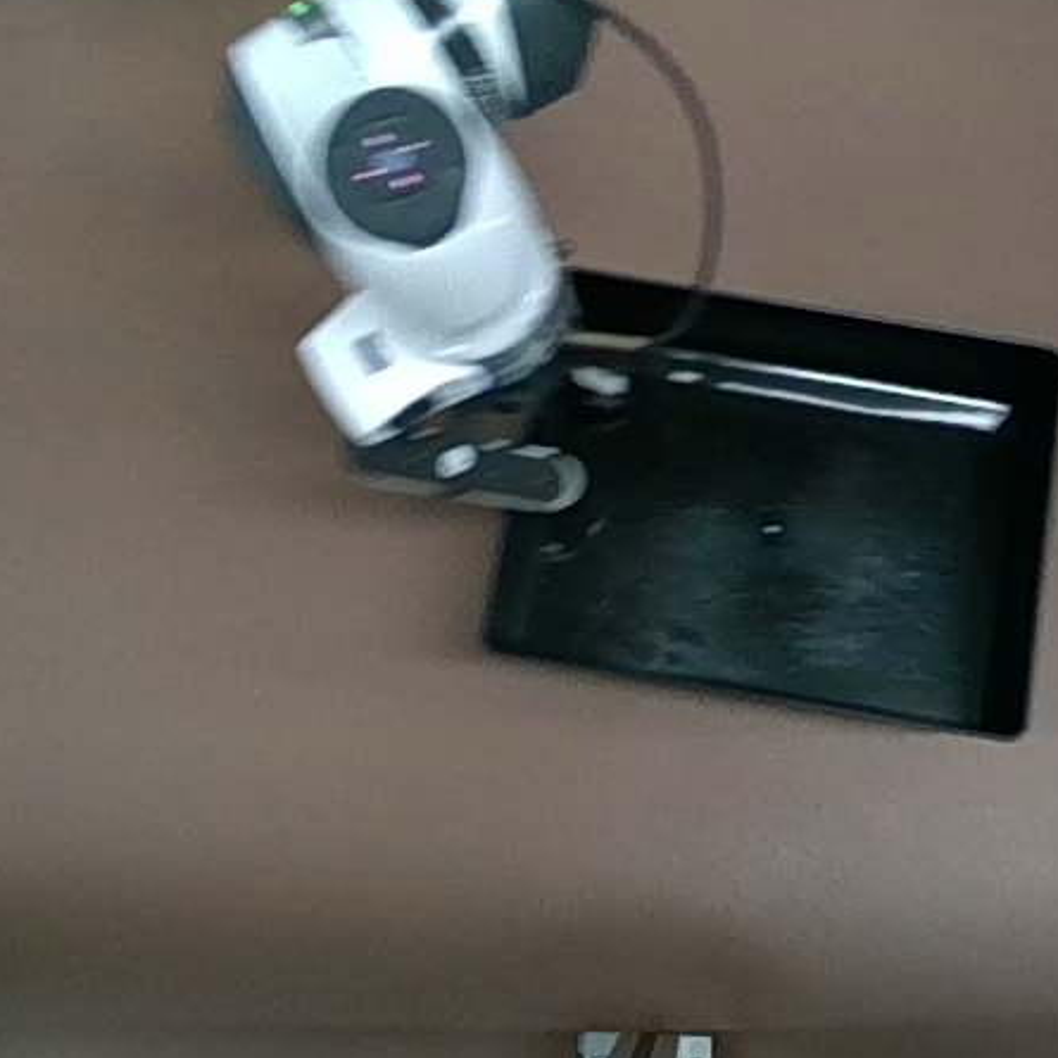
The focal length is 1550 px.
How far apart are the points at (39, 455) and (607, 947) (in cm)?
51.9
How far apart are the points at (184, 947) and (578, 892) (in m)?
0.25
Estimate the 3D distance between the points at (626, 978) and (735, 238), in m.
0.51
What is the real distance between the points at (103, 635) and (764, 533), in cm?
45.2
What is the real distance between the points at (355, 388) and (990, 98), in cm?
62.0
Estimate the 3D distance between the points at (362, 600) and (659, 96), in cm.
43.7
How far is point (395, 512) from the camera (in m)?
1.07
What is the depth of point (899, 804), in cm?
101.6
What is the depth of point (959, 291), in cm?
113.2
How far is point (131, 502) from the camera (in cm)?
108.1
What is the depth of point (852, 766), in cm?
102.2
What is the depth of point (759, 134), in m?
1.17
